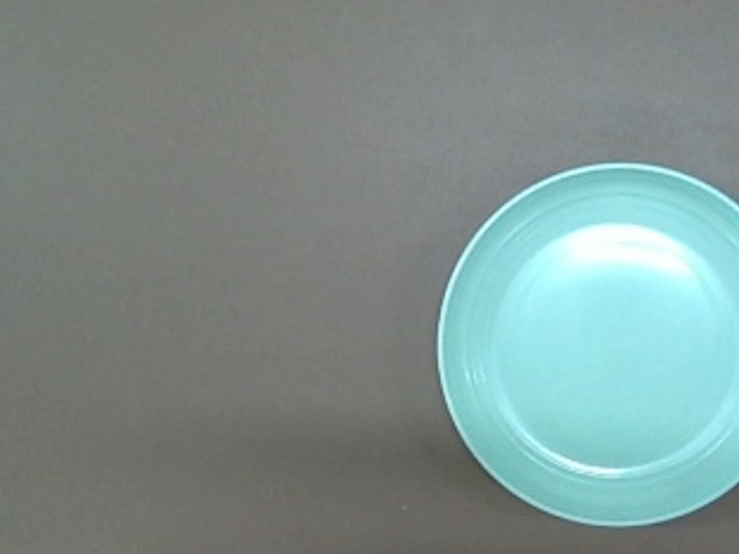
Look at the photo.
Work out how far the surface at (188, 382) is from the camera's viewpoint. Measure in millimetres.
557 mm.

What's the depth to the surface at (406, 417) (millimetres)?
531 mm.

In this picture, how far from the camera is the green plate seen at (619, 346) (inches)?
19.7 in.

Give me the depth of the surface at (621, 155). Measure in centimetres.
50.5 cm.

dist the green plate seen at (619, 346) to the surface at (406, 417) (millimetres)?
129 mm.

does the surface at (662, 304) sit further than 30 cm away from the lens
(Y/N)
Y.

